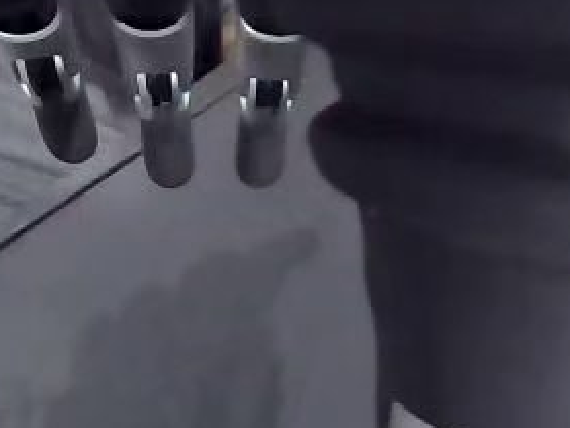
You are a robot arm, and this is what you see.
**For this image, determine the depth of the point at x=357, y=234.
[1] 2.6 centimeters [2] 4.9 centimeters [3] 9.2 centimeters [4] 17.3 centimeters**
4

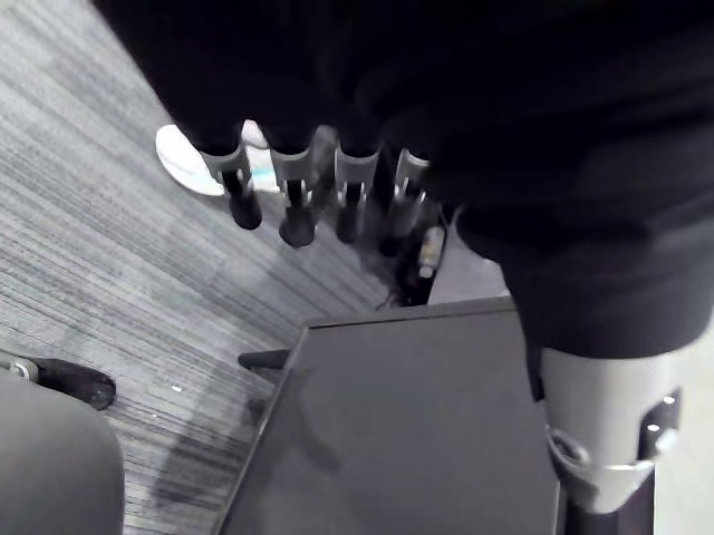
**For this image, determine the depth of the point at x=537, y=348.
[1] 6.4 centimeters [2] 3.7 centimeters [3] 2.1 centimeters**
1

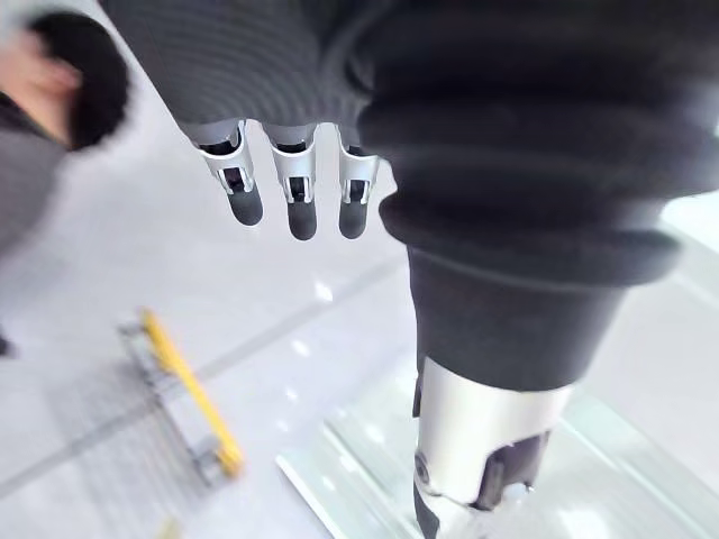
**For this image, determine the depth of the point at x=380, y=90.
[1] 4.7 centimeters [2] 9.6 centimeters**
2

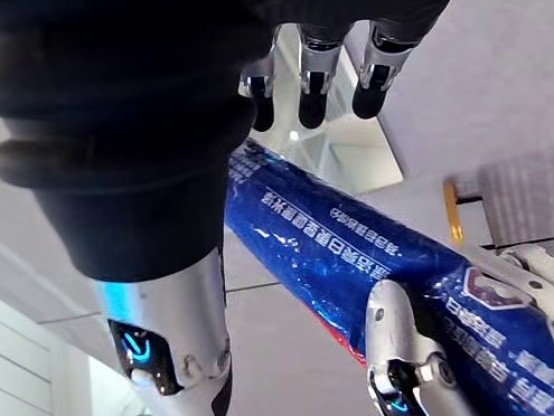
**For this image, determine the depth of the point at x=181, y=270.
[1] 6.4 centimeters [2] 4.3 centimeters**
1

